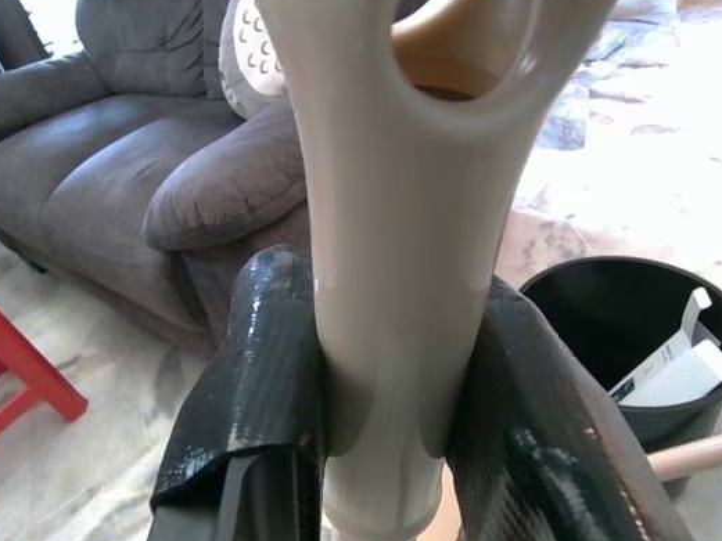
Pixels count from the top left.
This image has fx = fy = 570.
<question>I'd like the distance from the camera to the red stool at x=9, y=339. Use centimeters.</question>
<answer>The depth is 107 centimeters.</answer>
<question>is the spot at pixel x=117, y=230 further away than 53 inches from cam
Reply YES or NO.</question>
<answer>NO</answer>
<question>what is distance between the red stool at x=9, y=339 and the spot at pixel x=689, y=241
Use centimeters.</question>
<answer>Straight line: 141 centimeters.</answer>
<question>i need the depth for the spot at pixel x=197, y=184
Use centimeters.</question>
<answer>The depth is 76 centimeters.</answer>
